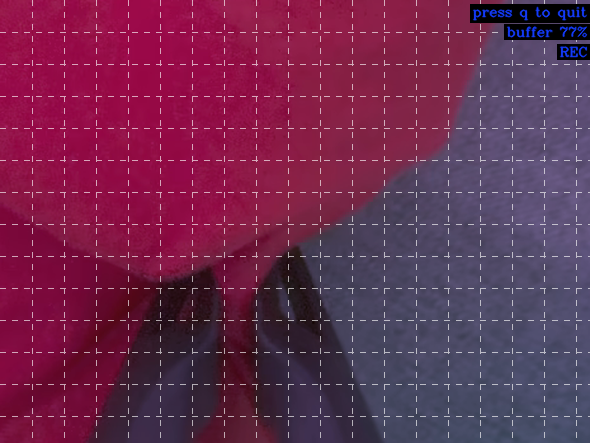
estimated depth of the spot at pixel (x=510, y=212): 4 in
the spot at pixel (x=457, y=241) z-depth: 4 in
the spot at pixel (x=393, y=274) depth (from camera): 4 in
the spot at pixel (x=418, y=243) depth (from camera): 4 in
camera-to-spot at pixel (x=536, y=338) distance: 4 in
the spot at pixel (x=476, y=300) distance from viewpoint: 4 in
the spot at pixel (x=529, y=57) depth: 4 in
